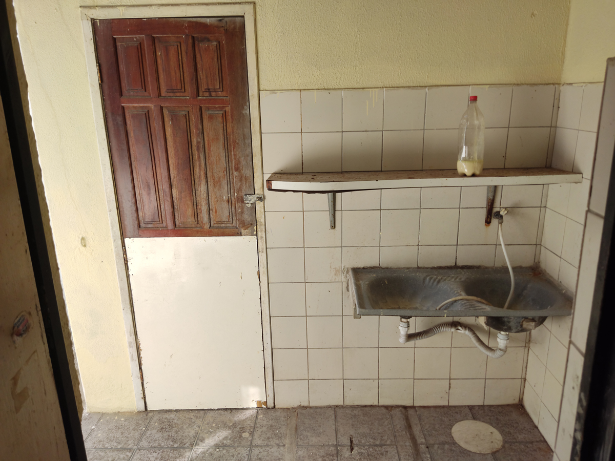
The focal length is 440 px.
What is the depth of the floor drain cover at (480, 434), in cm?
233.7
